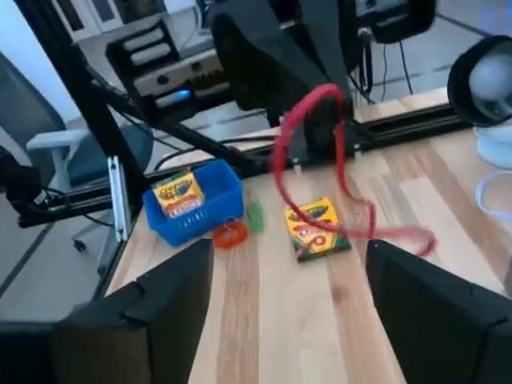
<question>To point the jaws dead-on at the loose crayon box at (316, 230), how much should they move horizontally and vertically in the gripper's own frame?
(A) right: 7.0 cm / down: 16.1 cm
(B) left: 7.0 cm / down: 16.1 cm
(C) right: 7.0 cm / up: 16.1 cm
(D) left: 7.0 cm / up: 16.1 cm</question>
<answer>(A) right: 7.0 cm / down: 16.1 cm</answer>
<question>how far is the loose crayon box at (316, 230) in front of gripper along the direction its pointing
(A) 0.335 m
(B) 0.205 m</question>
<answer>(A) 0.335 m</answer>
